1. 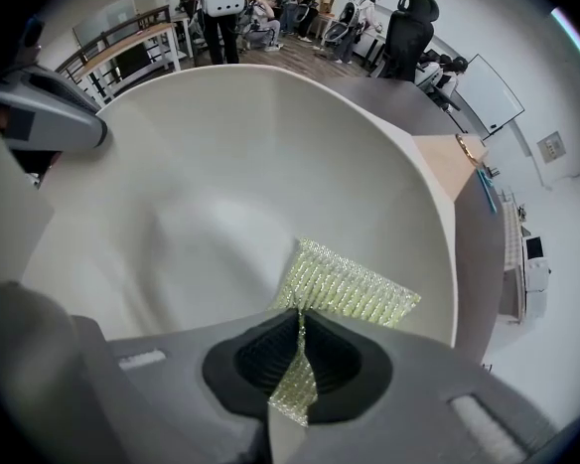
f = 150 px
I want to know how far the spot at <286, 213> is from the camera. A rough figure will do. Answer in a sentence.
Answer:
That's 132 millimetres.
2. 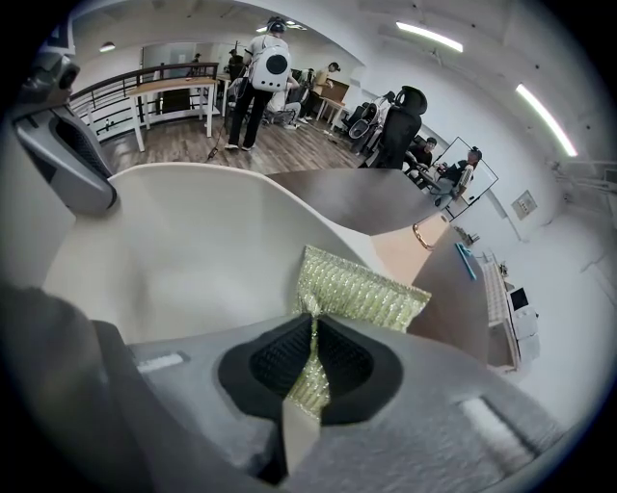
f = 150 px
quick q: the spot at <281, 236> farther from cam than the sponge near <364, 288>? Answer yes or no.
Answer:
yes
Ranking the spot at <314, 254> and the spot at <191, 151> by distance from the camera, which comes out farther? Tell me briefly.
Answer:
The spot at <191, 151>, by depth.
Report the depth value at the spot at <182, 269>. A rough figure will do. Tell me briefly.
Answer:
125 millimetres, roughly.
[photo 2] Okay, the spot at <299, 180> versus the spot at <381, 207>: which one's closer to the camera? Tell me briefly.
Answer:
the spot at <299, 180>
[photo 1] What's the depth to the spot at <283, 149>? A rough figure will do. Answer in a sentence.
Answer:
The camera is 109 millimetres from the spot at <283, 149>.
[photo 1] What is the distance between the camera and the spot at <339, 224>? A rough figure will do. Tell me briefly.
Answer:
Approximately 113 millimetres.
